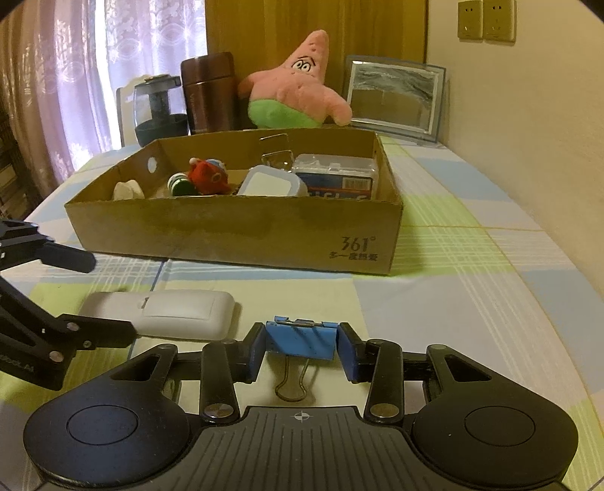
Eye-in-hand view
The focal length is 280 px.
depth at the spot at <365, 262> = 21.6 cm
camera depth of the spot at <325, 314> = 19.7 cm
more distant of the spot at <321, 266> / the spot at <137, 348> = the spot at <321, 266>
camera proximity the spot at <463, 207> vs the spot at <227, 221> = the spot at <227, 221>
measured depth of the spot at <360, 35> = 46.5 cm
